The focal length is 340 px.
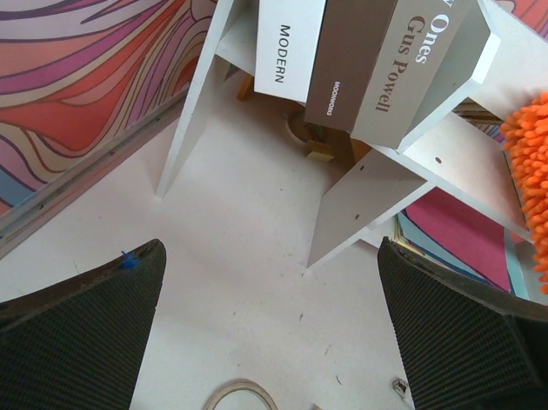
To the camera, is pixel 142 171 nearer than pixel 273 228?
Yes

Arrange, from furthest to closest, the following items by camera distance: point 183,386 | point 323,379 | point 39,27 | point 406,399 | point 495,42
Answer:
point 406,399 → point 323,379 → point 183,386 → point 39,27 → point 495,42

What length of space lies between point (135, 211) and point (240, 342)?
0.21 m

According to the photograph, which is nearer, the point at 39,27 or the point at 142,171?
the point at 39,27

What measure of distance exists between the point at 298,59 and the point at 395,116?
93mm

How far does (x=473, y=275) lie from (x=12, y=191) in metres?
0.60

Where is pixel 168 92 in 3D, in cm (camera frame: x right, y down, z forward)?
(-18.7, -20.0, 60.5)

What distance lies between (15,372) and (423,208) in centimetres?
50.1

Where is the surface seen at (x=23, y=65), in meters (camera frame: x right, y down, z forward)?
(-0.230, -0.128, 0.312)

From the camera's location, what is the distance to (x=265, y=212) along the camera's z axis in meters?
0.54

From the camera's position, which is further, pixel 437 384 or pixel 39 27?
pixel 39 27

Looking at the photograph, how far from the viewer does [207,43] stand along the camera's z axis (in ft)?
0.94

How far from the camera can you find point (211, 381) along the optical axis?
37.9 centimetres

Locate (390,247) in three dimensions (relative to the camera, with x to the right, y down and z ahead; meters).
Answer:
(0.046, 0.017, 0.133)

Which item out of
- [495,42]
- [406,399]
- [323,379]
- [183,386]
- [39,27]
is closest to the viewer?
[495,42]

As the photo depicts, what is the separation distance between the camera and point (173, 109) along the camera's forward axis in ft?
2.12

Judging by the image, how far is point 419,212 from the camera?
0.48 metres

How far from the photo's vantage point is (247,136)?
60.7 cm

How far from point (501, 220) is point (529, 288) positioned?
0.844 ft

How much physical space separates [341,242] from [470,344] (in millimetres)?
370

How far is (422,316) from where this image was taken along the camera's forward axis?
0.344ft

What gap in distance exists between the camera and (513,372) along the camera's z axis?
6.6 centimetres

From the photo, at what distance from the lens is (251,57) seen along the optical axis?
284mm
